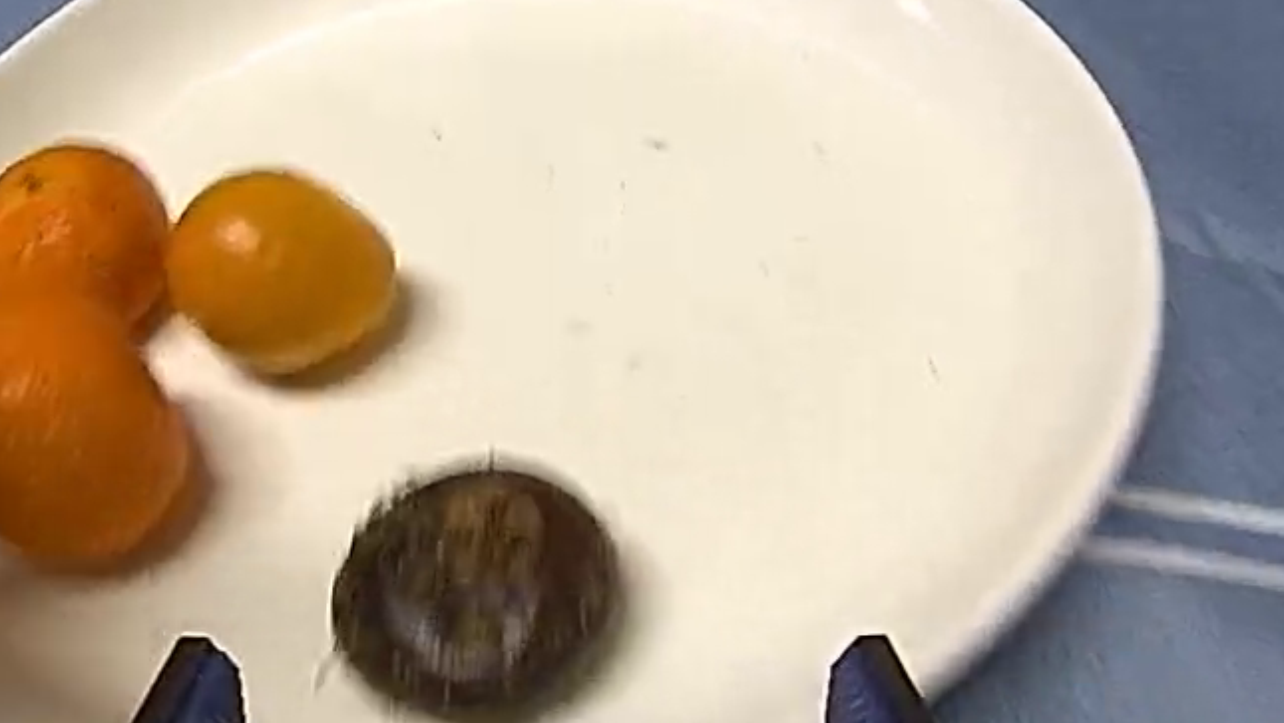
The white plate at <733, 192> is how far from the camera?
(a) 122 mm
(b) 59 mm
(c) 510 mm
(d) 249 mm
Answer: (d) 249 mm
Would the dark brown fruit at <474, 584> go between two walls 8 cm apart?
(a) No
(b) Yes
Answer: (b) Yes
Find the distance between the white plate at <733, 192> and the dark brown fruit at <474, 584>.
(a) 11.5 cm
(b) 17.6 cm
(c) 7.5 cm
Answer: (a) 11.5 cm
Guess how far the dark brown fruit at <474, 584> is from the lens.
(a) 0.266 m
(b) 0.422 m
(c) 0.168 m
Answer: (c) 0.168 m
